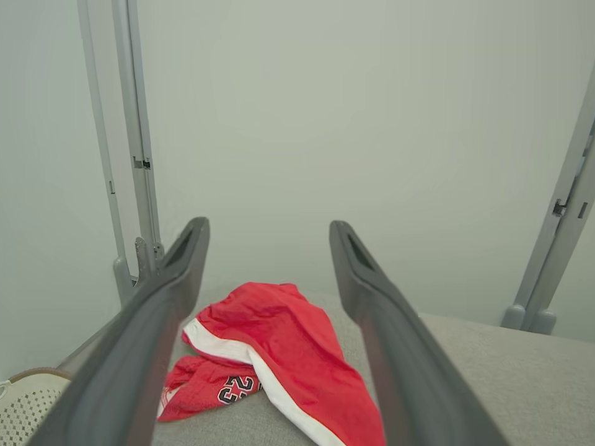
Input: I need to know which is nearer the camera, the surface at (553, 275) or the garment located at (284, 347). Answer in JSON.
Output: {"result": "garment located at (284, 347)"}
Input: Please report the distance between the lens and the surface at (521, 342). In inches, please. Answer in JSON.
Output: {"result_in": 17.4}
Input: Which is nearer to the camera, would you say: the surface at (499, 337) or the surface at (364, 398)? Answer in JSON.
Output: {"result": "surface at (364, 398)"}
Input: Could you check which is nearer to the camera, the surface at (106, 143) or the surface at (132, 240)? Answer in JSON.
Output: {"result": "surface at (106, 143)"}
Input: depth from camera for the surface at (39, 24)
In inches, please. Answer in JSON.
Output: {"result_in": 18.0}
